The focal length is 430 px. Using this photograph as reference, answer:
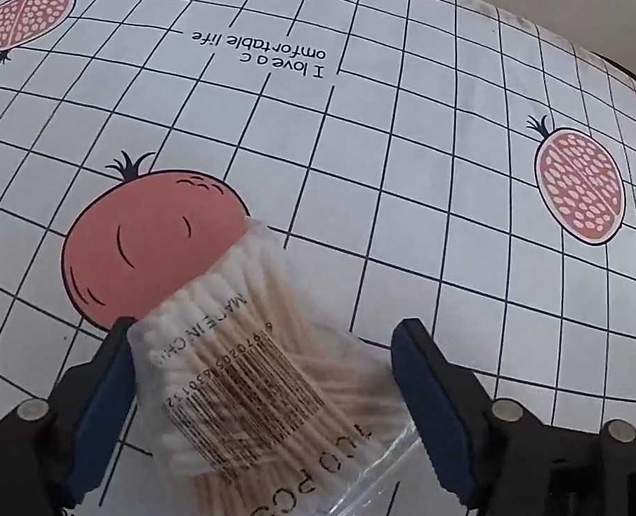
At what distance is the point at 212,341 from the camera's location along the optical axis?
0.378ft

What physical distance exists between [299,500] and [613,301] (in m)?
0.18

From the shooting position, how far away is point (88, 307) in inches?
5.97

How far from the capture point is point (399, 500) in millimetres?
137

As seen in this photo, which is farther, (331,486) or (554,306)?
(554,306)

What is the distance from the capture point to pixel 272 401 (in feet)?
0.37

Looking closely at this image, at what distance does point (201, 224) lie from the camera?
17.5cm

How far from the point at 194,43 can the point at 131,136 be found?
75 millimetres

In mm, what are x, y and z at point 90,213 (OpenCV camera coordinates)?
(-98, -18, 167)

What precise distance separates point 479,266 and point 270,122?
0.12 m

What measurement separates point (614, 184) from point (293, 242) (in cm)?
20.7

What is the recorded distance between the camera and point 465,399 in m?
0.08

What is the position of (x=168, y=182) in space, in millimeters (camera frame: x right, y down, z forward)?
(-66, -33, 180)

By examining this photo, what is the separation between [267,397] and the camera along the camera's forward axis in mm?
113

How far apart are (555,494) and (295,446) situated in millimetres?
68

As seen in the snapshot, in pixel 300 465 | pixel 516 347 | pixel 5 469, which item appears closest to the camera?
pixel 5 469

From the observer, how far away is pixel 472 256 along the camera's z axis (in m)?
0.19

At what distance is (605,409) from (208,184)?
214 millimetres

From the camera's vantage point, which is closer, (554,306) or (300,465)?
(300,465)

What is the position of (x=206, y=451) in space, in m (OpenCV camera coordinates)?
(-0.028, 0.053, 0.106)

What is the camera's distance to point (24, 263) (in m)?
0.15

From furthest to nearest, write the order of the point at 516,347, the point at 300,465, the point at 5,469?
the point at 516,347
the point at 300,465
the point at 5,469

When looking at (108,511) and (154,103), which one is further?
(154,103)
